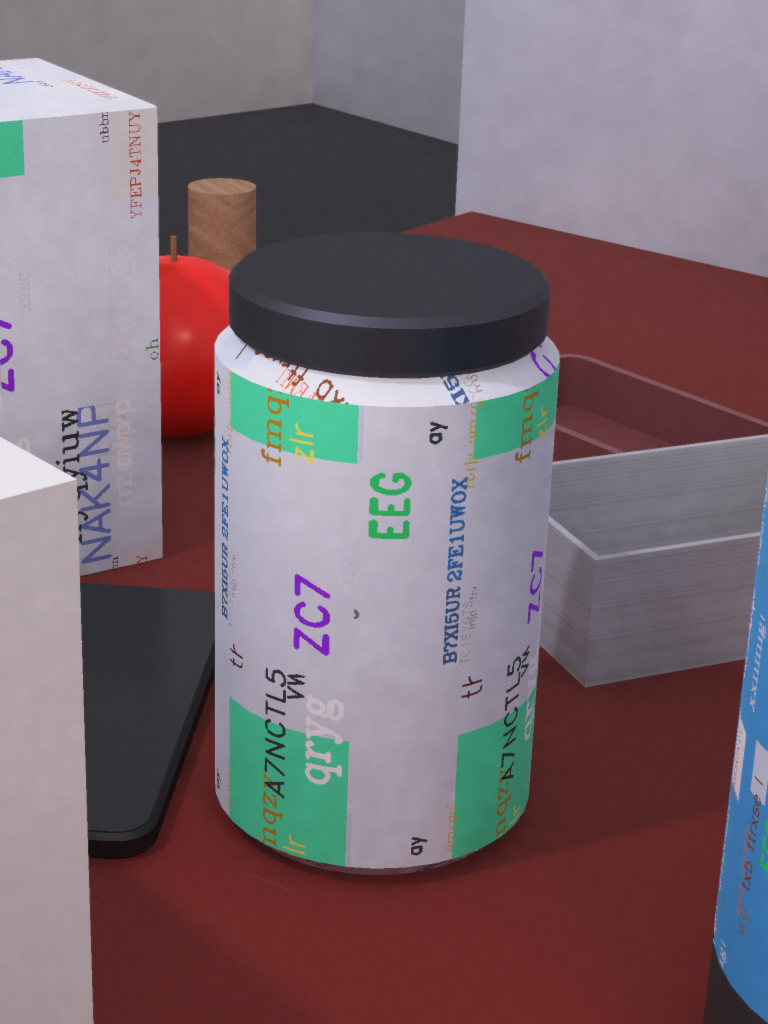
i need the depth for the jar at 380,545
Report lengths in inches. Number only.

18.6

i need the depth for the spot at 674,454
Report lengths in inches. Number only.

27.2

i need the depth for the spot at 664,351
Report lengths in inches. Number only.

36.7

